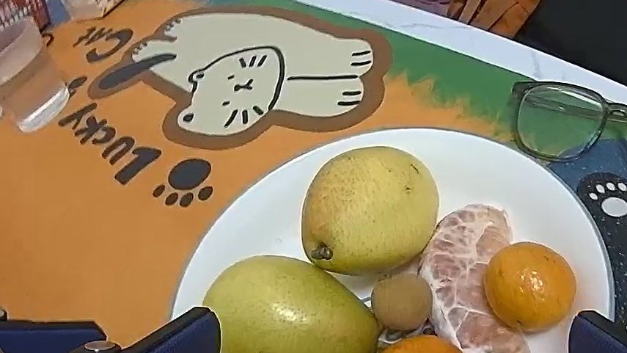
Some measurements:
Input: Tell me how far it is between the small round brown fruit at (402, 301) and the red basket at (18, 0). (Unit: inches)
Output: 33.8
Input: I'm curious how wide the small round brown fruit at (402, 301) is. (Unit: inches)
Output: 1.0
